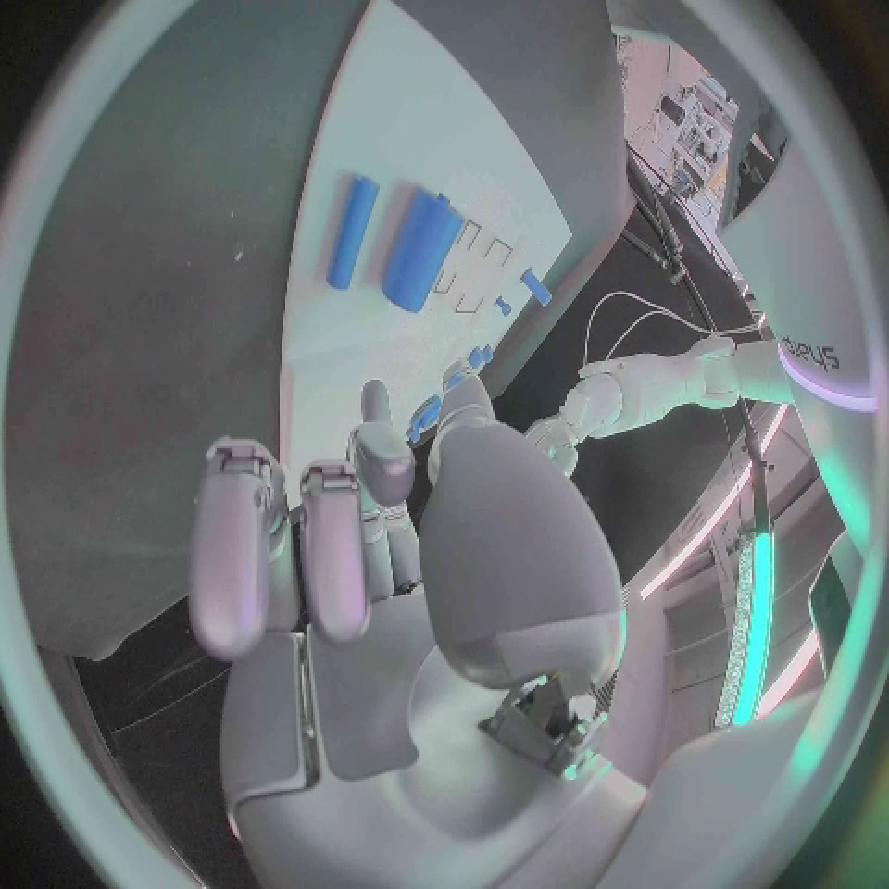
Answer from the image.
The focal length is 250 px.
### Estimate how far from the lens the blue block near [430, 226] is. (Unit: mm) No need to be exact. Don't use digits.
one hundred twenty-three millimetres

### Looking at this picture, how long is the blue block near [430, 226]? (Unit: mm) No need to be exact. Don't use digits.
sixty millimetres

